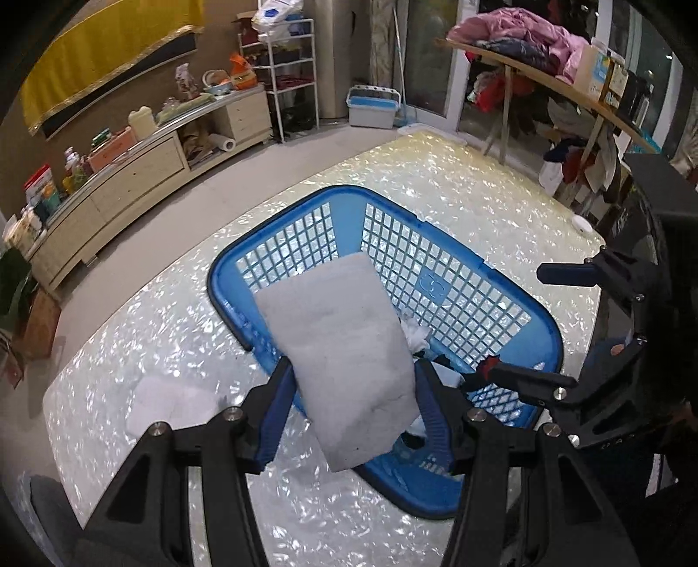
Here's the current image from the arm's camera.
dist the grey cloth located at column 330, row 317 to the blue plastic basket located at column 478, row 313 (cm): 17.8
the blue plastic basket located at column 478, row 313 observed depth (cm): 23.3
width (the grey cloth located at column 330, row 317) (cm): 5.0
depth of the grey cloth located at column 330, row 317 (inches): 4.3
